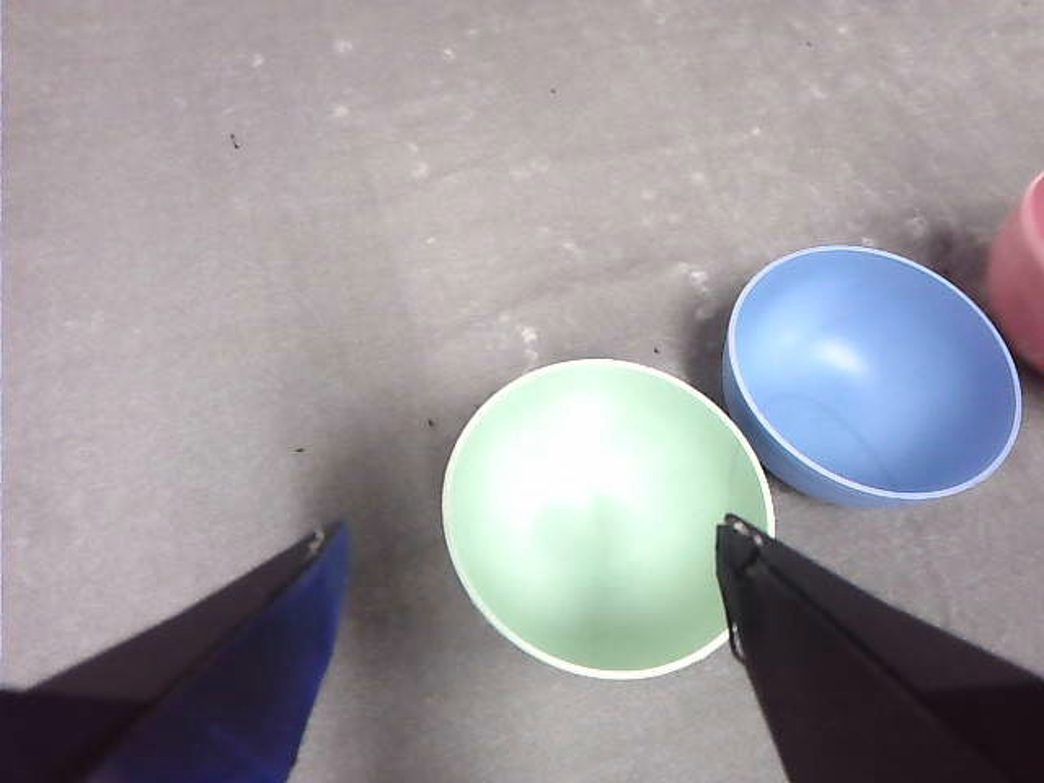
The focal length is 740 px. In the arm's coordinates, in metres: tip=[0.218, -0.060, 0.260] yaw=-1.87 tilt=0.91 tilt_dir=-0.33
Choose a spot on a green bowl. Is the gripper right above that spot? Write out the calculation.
Green bowl: pixel (596, 473)
Going straight down, the gripper lands at: (509, 736)
Gap right in the picture ≈ 0.045 m
Gap up in the picture ≈ 0.128 m
Picture right, in the arm's axes = (cos(yaw), sin(yaw)) = (cos(-1.87), sin(-1.87)) = (-0.295, -0.956)
Picture up, in the arm's axes = (-sin(yaw), cos(yaw)) = (0.956, -0.295)
Move = gap right × picture right + gap up × picture up = 0.045 × (-0.295, -0.956) + 0.128 × (0.956, -0.295) = (0.109, -0.081) m
New position = tip + move = (0.218, -0.060) + (0.109, -0.081) = (0.327, -0.141) m
Length of the move = √(0.109² + (-0.081)²) = 0.136 m
Lined up (within 0.02 m)? 0.136 ≥ 0.02, so no
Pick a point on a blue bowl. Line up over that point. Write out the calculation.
Blue bowl: pixel (871, 382)
Going straight down, the gripper lands at: (509, 736)
Gap right in the picture ≈ 0.209 m
Gap up in the picture ≈ 0.188 m
Picture right, in the arm's axes = (cos(yaw), sin(yaw)) = (cos(-1.87), sin(-1.87)) = (-0.295, -0.956)
Picture up, in the arm's axes = (-sin(yaw), cos(yaw)) = (0.956, -0.295)
Move = gap right × picture right + gap up × picture up = 0.209 × (-0.295, -0.956) + 0.188 × (0.956, -0.295) = (0.118, -0.255) m
New position = tip + move = (0.218, -0.060) + (0.118, -0.255) = (0.336, -0.315) m
Length of the move = √(0.118² + (-0.255)²) = 0.281 m
Lined up to begin with (within 0.02 m)? 0.281 ≥ 0.02, so no
